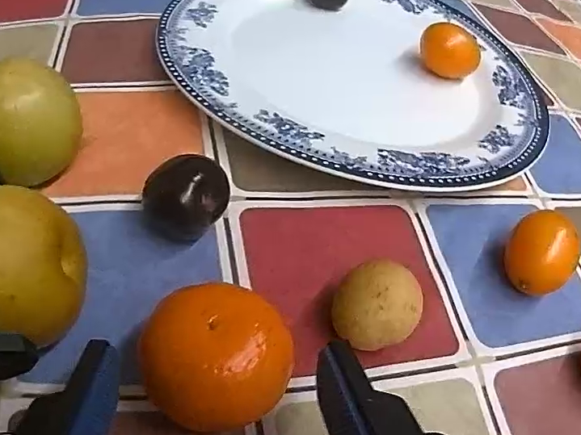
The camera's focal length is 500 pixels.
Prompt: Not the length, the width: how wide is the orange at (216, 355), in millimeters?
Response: About 37 mm.

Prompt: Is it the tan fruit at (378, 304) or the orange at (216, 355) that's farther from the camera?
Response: the tan fruit

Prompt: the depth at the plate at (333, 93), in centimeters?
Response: The camera is 23.2 cm from the plate at (333, 93).

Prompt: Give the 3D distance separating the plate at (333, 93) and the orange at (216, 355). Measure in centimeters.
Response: The distance is about 16.1 cm.

